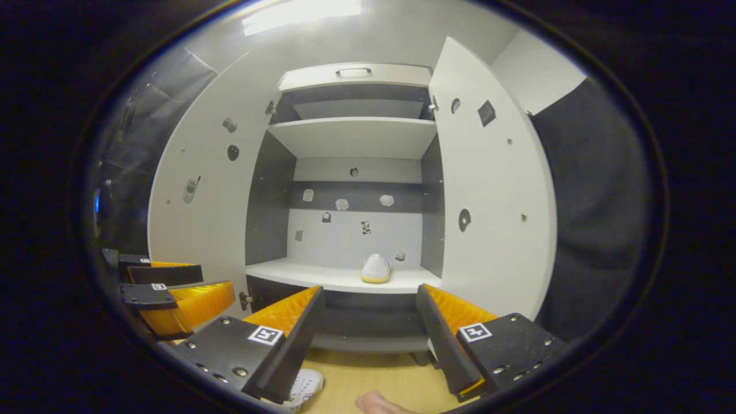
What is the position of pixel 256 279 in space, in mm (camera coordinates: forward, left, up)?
(395, 306, -210)

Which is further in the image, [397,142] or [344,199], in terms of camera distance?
[344,199]

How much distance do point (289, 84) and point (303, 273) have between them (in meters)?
0.67

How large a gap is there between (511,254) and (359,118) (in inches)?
19.40

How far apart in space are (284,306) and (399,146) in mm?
613

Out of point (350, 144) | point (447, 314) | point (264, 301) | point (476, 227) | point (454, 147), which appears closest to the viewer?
point (447, 314)

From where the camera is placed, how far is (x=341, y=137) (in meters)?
0.54

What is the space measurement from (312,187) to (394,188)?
0.31 m

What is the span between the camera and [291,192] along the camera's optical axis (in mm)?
677

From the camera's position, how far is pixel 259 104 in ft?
1.13

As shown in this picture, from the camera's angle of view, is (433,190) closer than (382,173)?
Yes

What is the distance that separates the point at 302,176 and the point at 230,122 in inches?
16.81

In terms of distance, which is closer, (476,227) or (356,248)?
(476,227)

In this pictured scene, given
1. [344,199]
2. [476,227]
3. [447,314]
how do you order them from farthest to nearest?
[344,199] > [476,227] > [447,314]

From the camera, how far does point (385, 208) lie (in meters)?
0.67

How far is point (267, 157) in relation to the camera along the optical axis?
477mm

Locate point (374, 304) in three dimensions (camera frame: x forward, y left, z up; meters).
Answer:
(0.556, -0.016, -0.363)

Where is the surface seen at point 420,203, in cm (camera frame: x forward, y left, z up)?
(66.6, -18.9, 3.3)

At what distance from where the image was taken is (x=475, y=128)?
0.22 metres

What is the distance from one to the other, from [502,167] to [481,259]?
0.14m

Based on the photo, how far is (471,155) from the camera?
0.815 feet

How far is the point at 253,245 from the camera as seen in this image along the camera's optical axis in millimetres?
427

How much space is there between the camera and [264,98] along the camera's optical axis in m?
0.35
